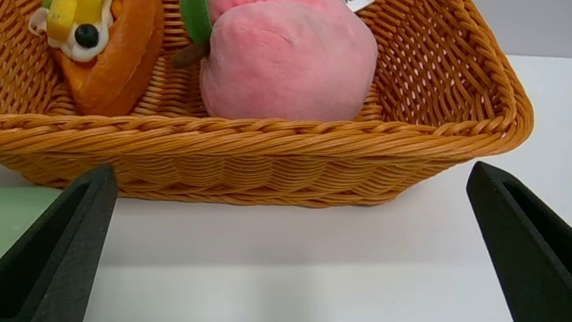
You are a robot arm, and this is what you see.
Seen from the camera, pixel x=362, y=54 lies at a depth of 26.4 cm.
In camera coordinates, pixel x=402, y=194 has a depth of 30.7 cm.
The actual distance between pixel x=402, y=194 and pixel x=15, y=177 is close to 24.3 cm.
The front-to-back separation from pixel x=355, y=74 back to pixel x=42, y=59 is 4.9 cm.
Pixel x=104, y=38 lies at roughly 26.2 cm from the camera.
